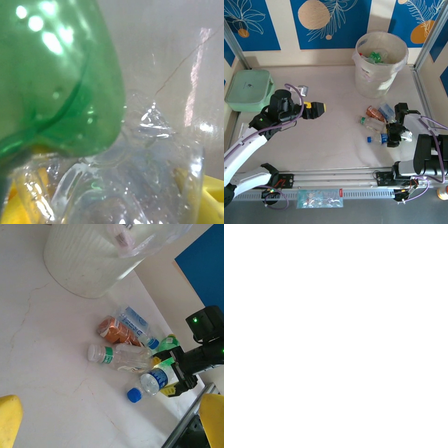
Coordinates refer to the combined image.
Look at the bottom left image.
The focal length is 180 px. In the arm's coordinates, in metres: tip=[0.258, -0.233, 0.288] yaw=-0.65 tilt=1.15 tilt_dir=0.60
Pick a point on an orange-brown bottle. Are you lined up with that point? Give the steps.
Orange-brown bottle: pixel (115, 330)
Going straight down, the gripper lands at: (9, 441)
Gap right in the picture ≈ 0.162 m
Gap up in the picture ≈ 0.238 m
Picture right, in the arm's axes = (cos(yaw), sin(yaw)) = (cos(-0.65), sin(-0.65)) = (0.796, -0.605)
Picture up, in the arm's axes = (-sin(yaw), cos(yaw)) = (0.605, 0.796)
Move = gap right × picture right + gap up × picture up = 0.162 × (0.796, -0.605) + 0.238 × (0.605, 0.796) = (0.273, 0.091) m
New position = tip + move = (0.258, -0.233) + (0.273, 0.091) = (0.531, -0.142) m
Distance to move = √(0.273² + 0.091²) = 0.288 m
Lined up (within 0.02 m)? 0.288 ≥ 0.02, so no
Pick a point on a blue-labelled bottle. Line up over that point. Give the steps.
Blue-labelled bottle: pixel (135, 324)
Going straight down, the gripper lands at: (9, 441)
Gap right in the picture ≈ 0.232 m
Gap up in the picture ≈ 0.287 m
Picture right, in the arm's axes = (cos(yaw), sin(yaw)) = (cos(-0.65), sin(-0.65)) = (0.796, -0.605)
Picture up, in the arm's axes = (-sin(yaw), cos(yaw)) = (0.605, 0.796)
Move = gap right × picture right + gap up × picture up = 0.232 × (0.796, -0.605) + 0.287 × (0.605, 0.796) = (0.358, 0.088) m
New position = tip + move = (0.258, -0.233) + (0.358, 0.088) = (0.616, -0.145) m
Distance to move = √(0.358² + 0.088²) = 0.369 m
Lined up before the move (within 0.02 m)? 0.369 ≥ 0.02, so no
